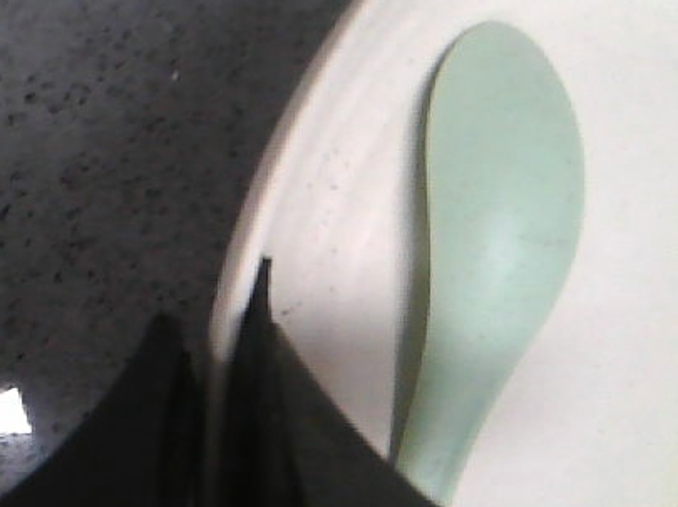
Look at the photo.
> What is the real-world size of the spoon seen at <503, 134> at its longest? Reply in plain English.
I'd guess 3.4in.
